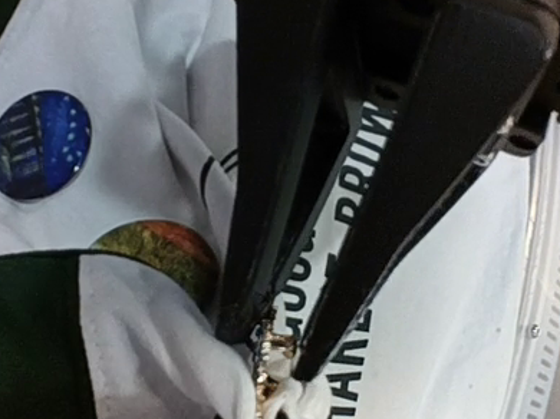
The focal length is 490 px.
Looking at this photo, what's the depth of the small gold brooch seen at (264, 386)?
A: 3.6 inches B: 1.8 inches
A
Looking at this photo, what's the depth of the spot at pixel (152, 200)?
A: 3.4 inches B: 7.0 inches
B
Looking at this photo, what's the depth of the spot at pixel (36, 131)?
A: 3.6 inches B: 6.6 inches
B
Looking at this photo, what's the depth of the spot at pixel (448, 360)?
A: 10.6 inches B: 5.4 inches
A
